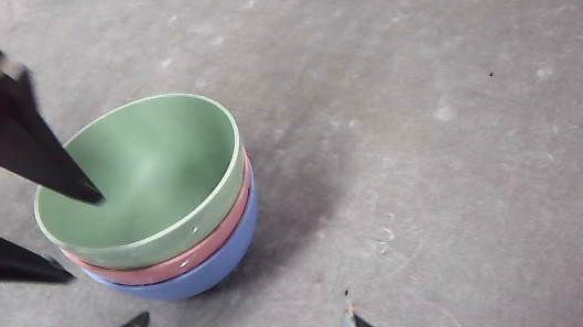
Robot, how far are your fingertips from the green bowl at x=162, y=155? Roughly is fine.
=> approx 31cm
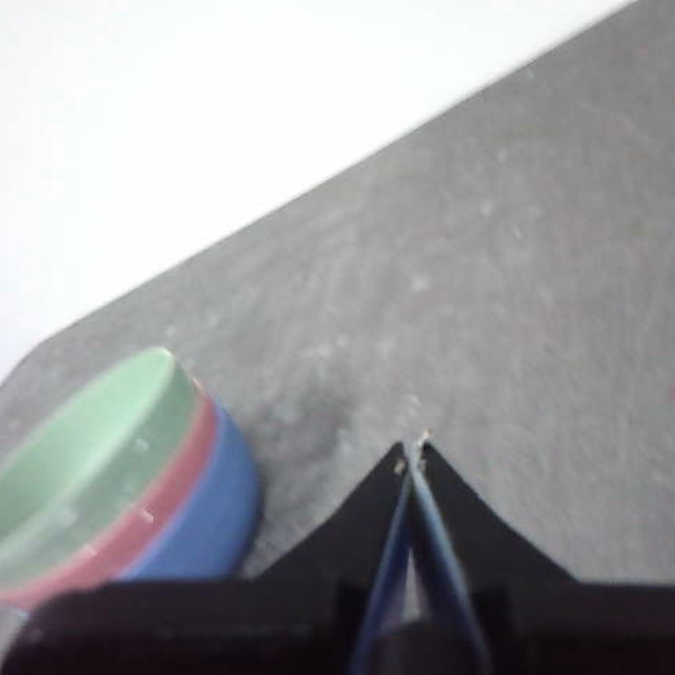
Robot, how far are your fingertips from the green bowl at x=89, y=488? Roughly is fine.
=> approx 22cm
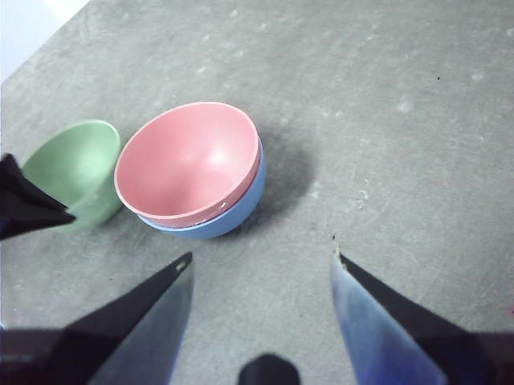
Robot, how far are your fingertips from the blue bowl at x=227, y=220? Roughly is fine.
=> approx 21cm
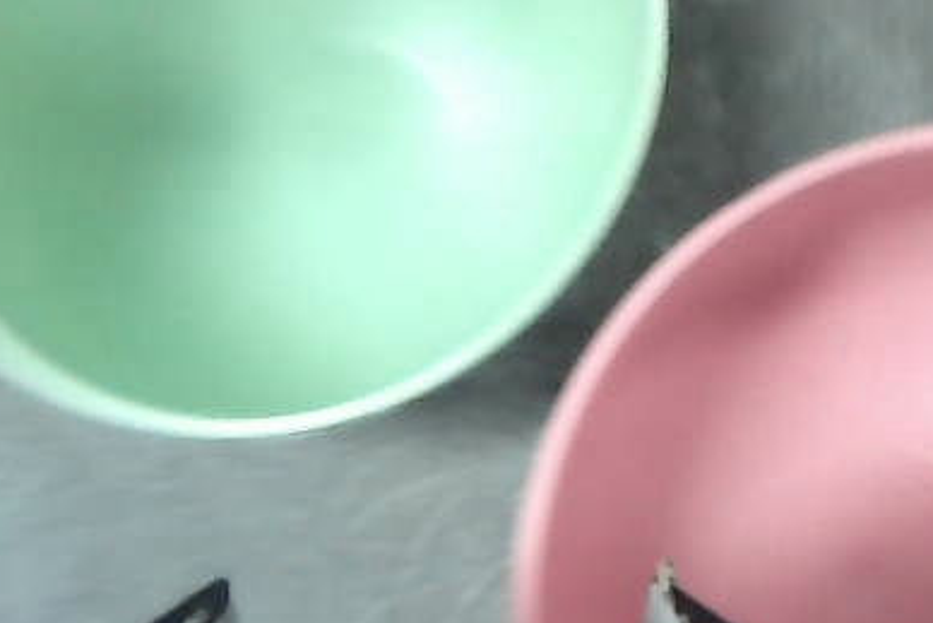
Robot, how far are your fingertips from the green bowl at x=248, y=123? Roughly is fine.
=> approx 17cm
